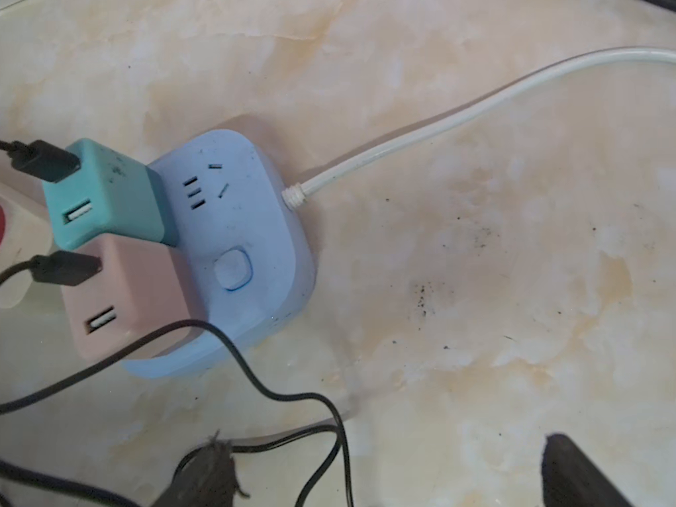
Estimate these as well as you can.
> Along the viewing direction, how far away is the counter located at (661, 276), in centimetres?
18.6 centimetres
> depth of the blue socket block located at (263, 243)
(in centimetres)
21.3 centimetres
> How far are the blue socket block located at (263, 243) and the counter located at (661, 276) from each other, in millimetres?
182 millimetres
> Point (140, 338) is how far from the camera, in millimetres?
178 millimetres
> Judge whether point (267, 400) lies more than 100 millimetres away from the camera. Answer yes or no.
yes
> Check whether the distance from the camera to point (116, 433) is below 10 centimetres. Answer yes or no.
no
